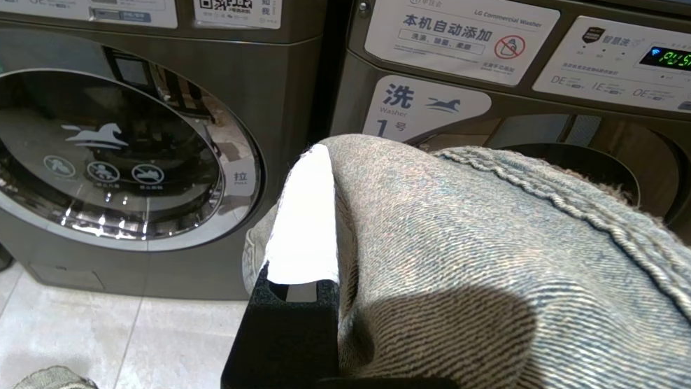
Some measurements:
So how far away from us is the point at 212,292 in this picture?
118.6 cm.

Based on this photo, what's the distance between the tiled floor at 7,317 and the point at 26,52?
86.7 cm.

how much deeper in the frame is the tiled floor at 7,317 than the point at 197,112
45.3 cm.

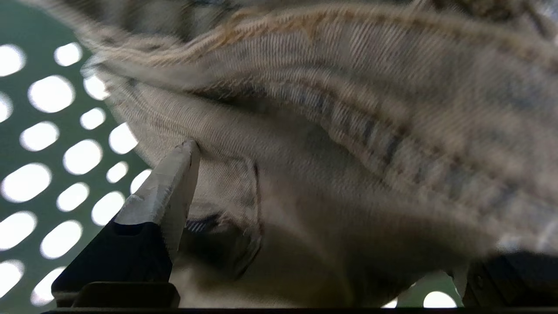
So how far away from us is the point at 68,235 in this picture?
17.7 cm.

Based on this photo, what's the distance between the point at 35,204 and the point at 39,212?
0.6 cm.

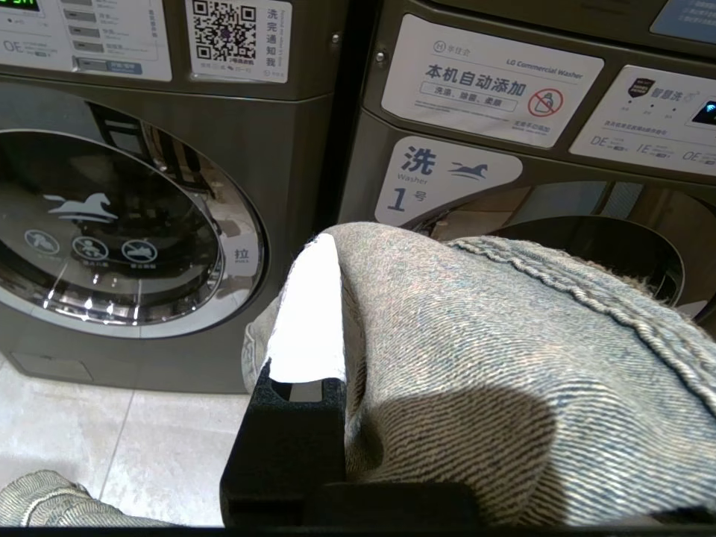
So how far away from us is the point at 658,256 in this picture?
74.4 cm.

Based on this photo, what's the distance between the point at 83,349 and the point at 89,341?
4.9 cm.

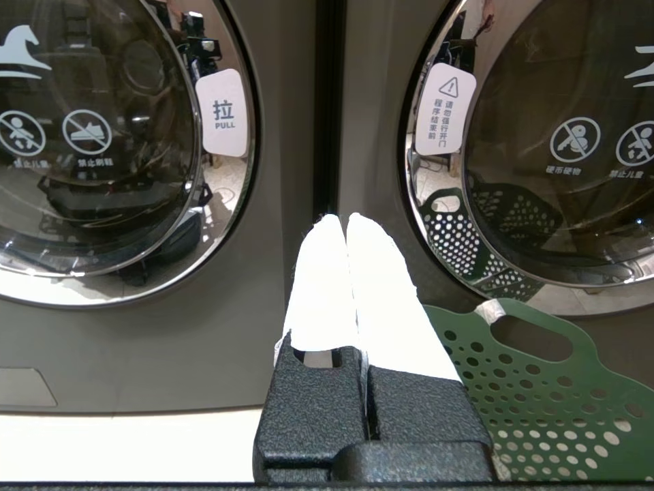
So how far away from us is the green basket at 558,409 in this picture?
63.8 cm.

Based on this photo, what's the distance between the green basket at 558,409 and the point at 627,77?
43.6 cm.

